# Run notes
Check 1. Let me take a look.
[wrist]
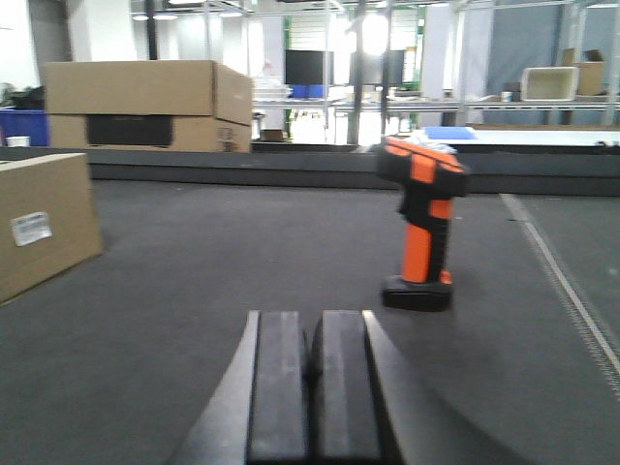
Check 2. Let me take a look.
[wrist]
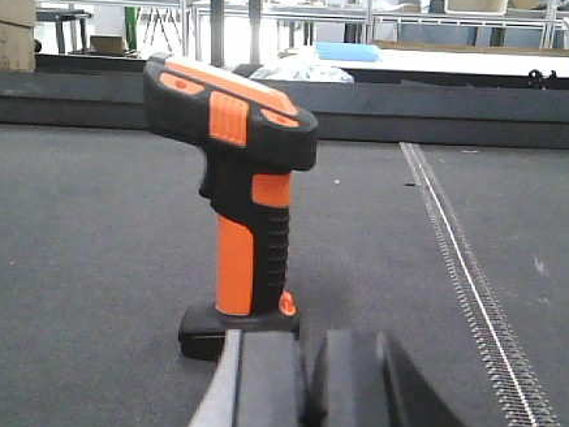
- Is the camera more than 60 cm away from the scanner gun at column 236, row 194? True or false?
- false
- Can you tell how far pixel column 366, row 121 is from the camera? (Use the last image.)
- 96.5 cm
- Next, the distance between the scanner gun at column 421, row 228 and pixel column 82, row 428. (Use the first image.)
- 33.4 cm
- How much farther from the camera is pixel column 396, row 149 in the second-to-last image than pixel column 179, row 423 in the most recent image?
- 10.2 cm
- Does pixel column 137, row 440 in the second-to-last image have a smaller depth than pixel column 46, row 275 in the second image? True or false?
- true
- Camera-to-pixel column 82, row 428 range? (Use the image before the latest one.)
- 35.1 cm
